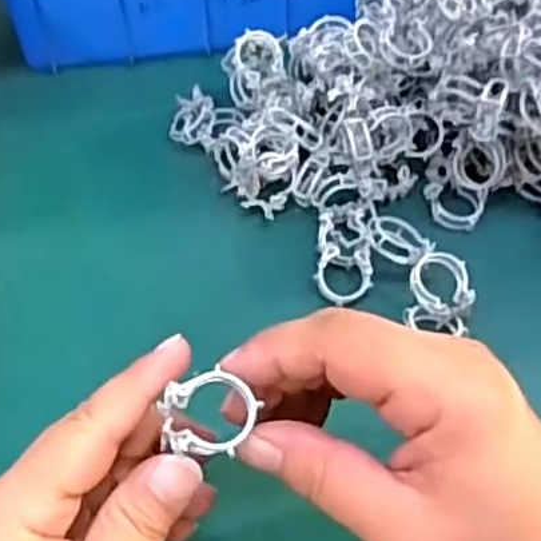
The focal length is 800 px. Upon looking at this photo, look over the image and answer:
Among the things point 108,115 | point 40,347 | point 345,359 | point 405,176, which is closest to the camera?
point 345,359

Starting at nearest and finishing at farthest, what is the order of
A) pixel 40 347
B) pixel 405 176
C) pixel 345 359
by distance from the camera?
pixel 345 359
pixel 40 347
pixel 405 176

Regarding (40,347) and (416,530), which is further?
(40,347)

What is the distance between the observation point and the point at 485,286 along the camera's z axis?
1.281 feet

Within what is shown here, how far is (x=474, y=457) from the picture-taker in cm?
22.4

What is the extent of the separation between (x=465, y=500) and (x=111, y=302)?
0.21m

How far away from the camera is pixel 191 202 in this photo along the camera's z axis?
419mm

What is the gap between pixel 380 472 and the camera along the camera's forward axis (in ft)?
0.78

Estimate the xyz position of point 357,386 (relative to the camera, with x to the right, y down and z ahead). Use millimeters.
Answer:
(24, 33, 230)

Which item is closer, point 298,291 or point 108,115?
point 298,291

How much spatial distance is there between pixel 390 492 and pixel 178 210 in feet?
0.73

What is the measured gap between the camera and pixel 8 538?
225 mm

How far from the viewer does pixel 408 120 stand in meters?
0.41

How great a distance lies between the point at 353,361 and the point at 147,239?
0.667 feet

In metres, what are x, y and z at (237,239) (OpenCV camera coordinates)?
(-0.017, -0.016, 0.407)

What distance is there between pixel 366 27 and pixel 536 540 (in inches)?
10.39

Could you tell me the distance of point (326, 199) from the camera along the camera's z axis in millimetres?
395

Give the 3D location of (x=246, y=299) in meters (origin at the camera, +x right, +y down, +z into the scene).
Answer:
(-0.012, 0.014, 0.390)

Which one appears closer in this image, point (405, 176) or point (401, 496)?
point (401, 496)

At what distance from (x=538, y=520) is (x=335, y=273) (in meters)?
0.18

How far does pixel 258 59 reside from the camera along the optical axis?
1.398ft

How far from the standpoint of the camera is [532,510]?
0.23 meters
